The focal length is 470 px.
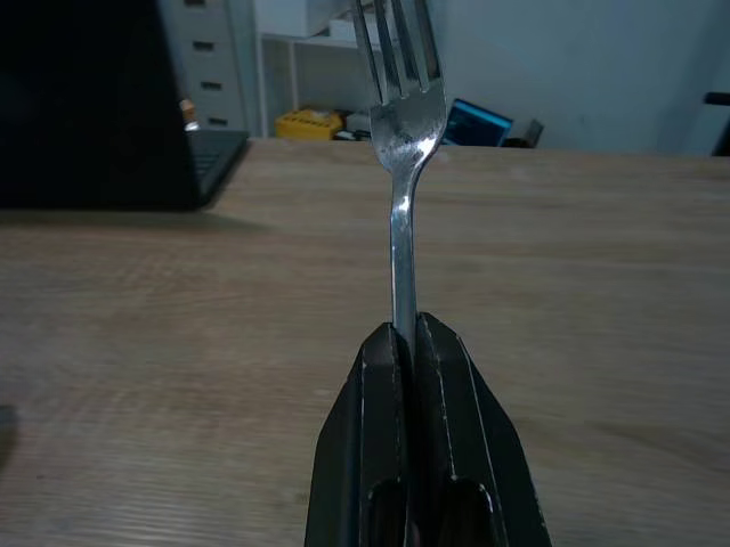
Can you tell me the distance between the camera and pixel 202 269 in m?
0.352

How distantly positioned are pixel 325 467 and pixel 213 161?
0.471 meters

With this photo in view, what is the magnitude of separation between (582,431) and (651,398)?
0.052 meters

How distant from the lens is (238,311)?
0.314 m

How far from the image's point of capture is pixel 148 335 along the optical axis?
293mm

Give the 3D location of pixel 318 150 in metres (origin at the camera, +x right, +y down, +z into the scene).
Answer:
(-0.061, -0.144, 0.556)

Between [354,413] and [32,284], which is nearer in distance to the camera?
[354,413]

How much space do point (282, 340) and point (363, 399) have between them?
225 mm

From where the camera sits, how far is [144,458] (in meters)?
0.224

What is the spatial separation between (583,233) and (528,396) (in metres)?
0.205

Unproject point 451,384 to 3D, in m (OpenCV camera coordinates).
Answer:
(0.014, 0.019, 0.078)

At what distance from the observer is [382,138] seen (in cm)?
13.3

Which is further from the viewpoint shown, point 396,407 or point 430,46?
point 430,46

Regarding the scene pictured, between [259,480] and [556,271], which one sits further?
[556,271]

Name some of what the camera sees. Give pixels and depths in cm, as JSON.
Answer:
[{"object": "fork", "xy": [403, 172], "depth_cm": 12.4}]

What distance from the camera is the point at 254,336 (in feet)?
0.966

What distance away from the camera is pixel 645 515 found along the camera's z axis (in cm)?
20.5

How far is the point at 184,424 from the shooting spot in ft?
0.787
